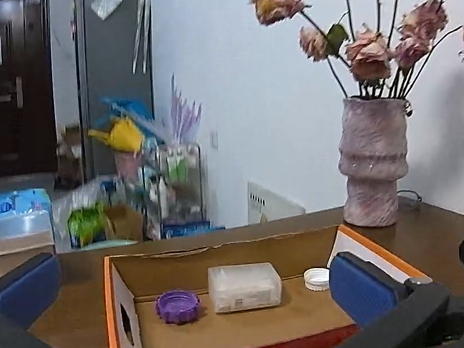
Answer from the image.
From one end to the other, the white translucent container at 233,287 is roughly 8.9 centimetres.
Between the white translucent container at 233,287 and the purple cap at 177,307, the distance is 7.2 centimetres.
